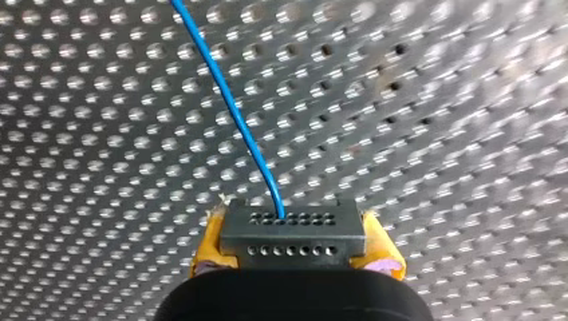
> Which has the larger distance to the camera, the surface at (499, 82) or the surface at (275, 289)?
The surface at (499, 82).
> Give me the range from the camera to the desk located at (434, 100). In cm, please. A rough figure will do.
About 23 centimetres.
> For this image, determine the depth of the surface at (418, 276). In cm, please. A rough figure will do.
About 28 centimetres.
